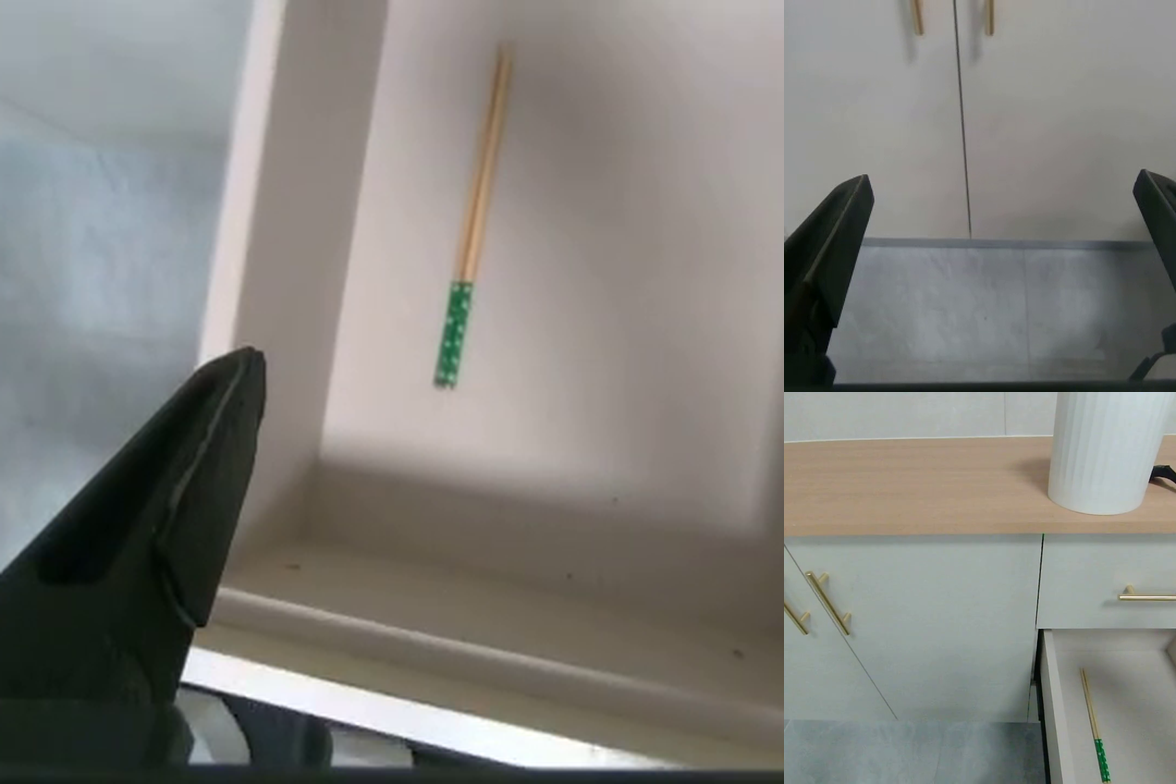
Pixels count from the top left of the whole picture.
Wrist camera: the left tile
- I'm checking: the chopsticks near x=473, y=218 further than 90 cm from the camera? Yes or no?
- No.
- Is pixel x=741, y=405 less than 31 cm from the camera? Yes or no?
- No.
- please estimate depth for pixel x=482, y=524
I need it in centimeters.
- 47.4 cm.
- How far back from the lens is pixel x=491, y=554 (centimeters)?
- 47.2 cm.
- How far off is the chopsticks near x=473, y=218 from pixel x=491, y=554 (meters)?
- 0.226 m.
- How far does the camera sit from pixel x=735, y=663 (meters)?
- 0.332 m.
